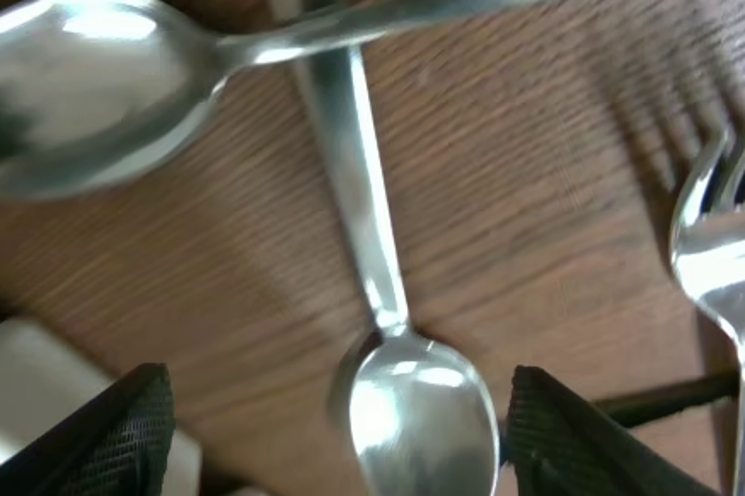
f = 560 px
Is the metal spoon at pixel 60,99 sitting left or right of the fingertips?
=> left
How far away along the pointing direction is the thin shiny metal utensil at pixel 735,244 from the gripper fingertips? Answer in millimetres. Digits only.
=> 36
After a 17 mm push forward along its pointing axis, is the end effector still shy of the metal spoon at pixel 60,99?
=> Yep
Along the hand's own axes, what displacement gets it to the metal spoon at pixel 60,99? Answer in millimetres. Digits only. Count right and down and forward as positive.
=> [-58, -40, 42]
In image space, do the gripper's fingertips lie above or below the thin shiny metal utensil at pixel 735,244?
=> Below
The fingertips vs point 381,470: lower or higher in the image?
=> Higher
